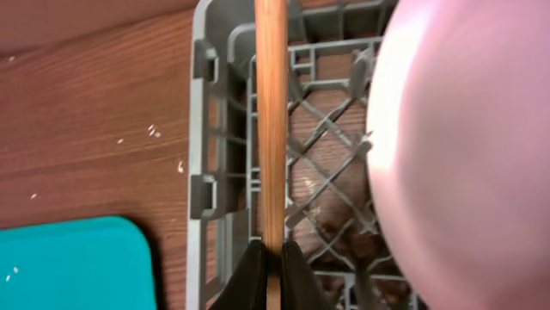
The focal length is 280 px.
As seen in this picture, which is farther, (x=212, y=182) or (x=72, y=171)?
(x=72, y=171)

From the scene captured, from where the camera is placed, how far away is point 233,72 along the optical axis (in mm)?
248

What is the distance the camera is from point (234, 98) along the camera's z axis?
0.832 feet

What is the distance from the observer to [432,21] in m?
0.13

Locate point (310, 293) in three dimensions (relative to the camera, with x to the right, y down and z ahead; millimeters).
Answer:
(8, 30, 60)

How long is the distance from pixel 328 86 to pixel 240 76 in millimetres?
84

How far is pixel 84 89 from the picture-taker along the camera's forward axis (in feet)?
1.14

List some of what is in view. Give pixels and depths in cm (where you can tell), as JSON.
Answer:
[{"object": "pink bowl", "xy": [465, 147]}, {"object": "wooden chopstick", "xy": [271, 120], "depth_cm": 7.1}]

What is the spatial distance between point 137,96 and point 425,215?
1.035 ft

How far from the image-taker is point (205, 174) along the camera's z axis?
19.1 centimetres

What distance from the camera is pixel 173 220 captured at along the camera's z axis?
299 mm

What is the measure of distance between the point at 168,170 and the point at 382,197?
0.772 feet

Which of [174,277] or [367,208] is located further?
[174,277]

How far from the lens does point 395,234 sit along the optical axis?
14.7 cm

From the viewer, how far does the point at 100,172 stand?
12.98 inches

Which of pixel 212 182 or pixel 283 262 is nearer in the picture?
pixel 283 262

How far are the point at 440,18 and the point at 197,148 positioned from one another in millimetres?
155

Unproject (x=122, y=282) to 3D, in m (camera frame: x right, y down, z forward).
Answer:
(-0.165, 0.142, 0.304)
